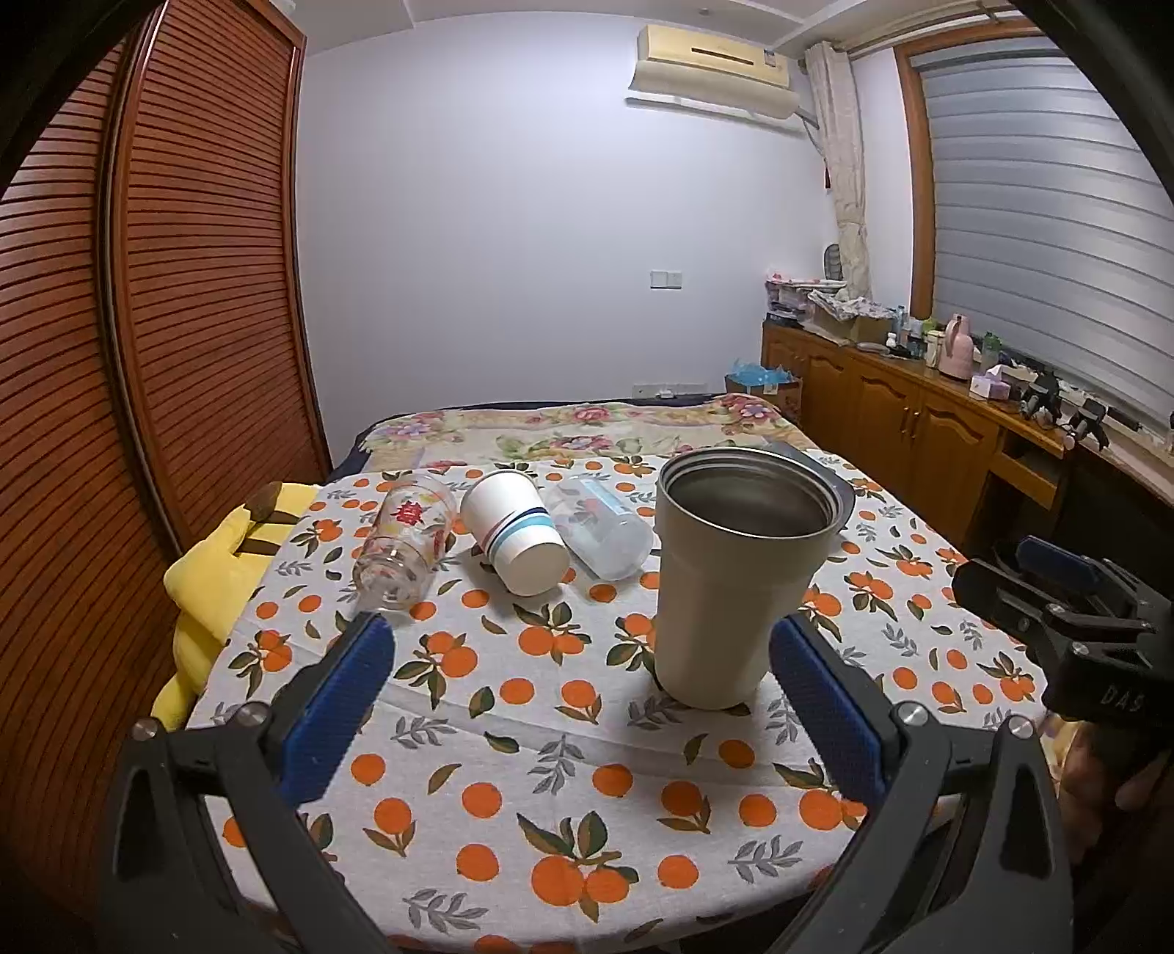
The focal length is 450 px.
Prompt: To be at the beige metal tumbler near 734,580, must the white paper cup near 514,541 go farther from the camera or closer to it?
Response: Closer.

Prompt: The yellow plush toy near 213,573 is fixed. To meet it, should the beige metal tumbler near 734,580 go farther from the camera or closer to the camera? Reply with one of those two words.
Response: Farther.

Prompt: Toward which side of the frame must the beige metal tumbler near 734,580 be moved to get to the white paper cup near 514,541? Say left or right.
Response: Left.

Prompt: which way would the yellow plush toy near 213,573 have to go, left or right, to be in the middle of the frame horizontally?
Response: Right.

Prompt: I'm curious, is the white paper cup near 514,541 narrower than 98 mm?
Response: Yes.

